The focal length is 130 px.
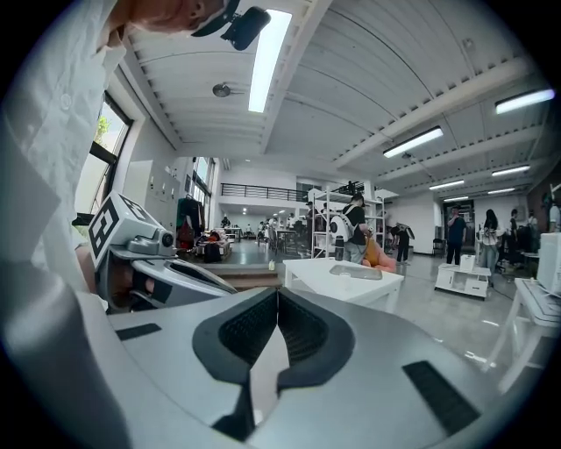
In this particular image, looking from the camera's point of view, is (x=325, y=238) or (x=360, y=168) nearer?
(x=325, y=238)

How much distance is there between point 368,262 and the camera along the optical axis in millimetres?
1787

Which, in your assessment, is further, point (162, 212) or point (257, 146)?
point (257, 146)

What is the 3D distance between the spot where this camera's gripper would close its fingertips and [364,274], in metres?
0.94

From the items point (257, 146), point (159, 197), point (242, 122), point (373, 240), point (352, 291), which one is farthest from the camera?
point (257, 146)

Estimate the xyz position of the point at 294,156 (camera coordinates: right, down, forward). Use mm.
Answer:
(341, -1621, 3048)

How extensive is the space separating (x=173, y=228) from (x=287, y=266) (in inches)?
85.96

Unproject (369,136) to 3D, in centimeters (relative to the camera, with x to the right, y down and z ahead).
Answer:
(178.8, -172.9, 208.6)

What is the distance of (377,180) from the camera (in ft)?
12.51

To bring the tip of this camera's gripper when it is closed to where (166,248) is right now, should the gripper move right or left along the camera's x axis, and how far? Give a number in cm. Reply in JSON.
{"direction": "left", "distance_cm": 14.2}

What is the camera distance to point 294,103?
62.71 inches

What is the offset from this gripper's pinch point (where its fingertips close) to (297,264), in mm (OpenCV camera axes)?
(163, 322, 1046)

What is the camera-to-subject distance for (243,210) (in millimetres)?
6024

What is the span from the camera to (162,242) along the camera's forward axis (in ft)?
0.44

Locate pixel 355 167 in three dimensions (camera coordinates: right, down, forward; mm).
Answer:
(2269, -1649, 3527)

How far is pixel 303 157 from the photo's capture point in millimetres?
3116

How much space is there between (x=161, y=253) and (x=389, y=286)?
0.99 meters

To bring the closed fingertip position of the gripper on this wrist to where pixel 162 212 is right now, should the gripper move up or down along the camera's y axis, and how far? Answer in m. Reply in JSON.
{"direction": "up", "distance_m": 0.206}

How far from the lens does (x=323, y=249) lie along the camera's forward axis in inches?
110.57

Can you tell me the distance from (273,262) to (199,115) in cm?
316.2

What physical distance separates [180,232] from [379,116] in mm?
4516

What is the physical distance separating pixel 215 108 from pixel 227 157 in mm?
1228

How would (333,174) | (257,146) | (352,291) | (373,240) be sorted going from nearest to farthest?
(352,291) → (373,240) → (257,146) → (333,174)

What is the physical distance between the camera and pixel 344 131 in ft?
6.96

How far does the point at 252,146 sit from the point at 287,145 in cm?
80.8

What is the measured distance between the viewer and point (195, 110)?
61.27 inches

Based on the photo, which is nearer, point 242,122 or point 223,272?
point 242,122
